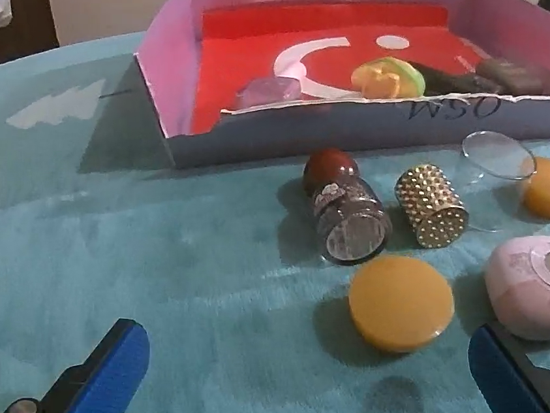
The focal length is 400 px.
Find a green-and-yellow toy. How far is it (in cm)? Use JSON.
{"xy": [389, 77], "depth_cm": 22.2}
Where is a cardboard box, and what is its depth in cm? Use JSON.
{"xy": [441, 128], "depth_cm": 21.7}
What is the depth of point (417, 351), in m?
0.136
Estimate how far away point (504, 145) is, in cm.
17.8
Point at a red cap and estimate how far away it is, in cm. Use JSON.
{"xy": [329, 169], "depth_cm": 17.5}
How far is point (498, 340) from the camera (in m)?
0.095
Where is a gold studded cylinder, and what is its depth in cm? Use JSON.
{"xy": [431, 206], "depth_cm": 16.1}
